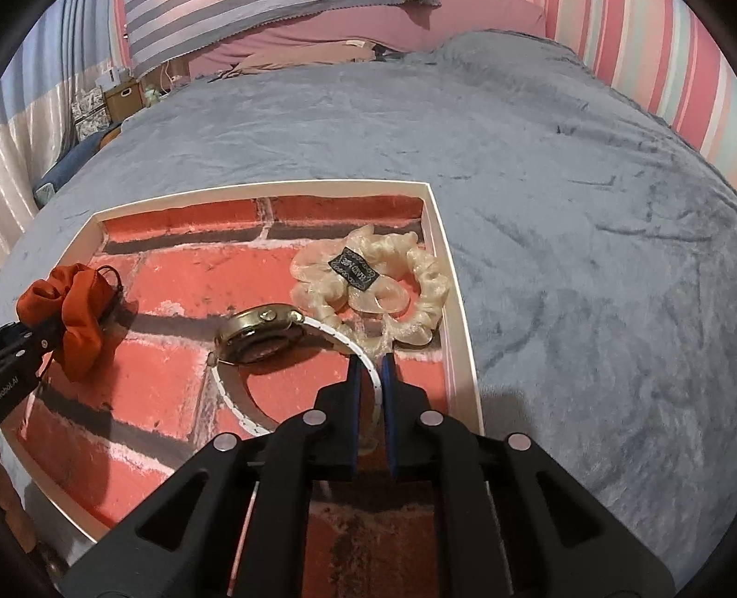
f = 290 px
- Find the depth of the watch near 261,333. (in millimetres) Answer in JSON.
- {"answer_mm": 110}
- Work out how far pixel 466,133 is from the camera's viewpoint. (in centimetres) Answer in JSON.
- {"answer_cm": 33.9}
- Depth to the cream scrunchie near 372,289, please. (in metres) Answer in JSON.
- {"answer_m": 0.150}
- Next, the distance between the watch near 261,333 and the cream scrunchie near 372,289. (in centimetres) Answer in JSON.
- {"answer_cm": 6.4}
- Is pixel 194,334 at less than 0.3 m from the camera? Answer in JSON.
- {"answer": true}
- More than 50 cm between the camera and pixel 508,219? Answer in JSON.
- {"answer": false}
